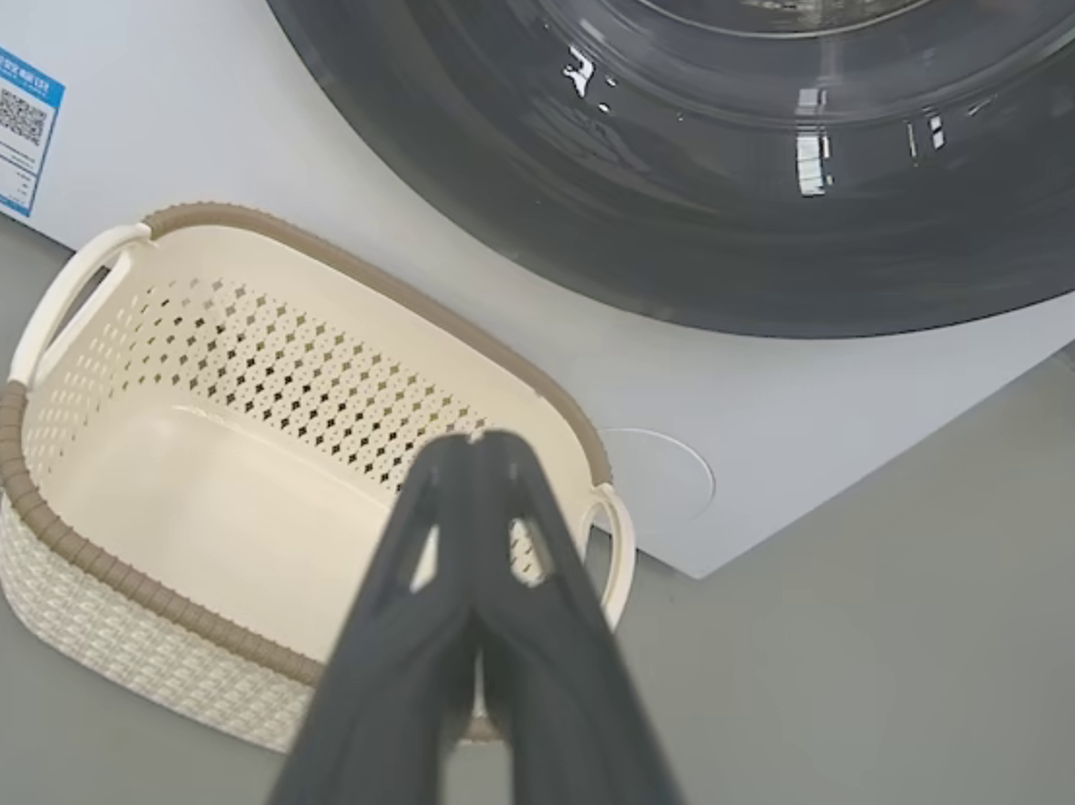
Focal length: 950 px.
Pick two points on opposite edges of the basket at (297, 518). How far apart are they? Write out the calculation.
Real size ≈ 23.8 cm
Edges: (194, 718), (415, 292)
Size in the image = √((415 - 194)² + (718 - 292)²) = 480 px
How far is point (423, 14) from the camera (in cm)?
40.1
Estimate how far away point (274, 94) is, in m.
0.48
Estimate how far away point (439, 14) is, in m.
0.40
